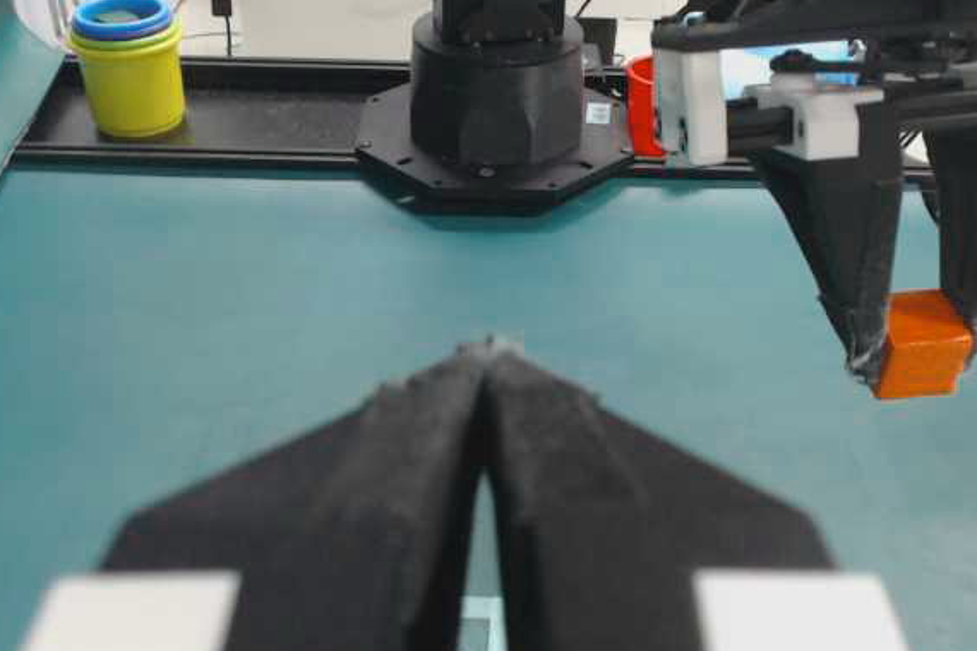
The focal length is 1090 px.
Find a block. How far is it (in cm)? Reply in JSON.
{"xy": [919, 343], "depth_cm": 31.7}
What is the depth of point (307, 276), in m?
0.689
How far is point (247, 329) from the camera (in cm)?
64.4
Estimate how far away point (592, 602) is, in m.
0.064
